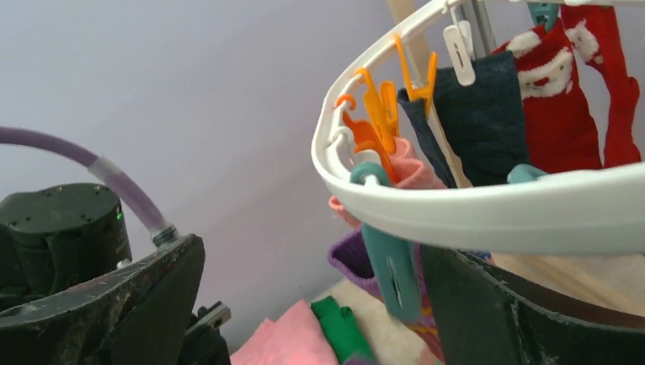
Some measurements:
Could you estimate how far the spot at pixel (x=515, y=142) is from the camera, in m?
roughly 0.366 metres
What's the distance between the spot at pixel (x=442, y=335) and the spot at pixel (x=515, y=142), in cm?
roughly 30.0 centimetres
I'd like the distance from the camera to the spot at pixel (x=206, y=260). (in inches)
roughly 25.1 inches
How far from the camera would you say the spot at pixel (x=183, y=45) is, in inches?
roughly 19.9 inches
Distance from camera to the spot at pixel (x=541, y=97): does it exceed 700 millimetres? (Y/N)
N
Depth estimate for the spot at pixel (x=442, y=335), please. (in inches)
roughly 4.9 inches
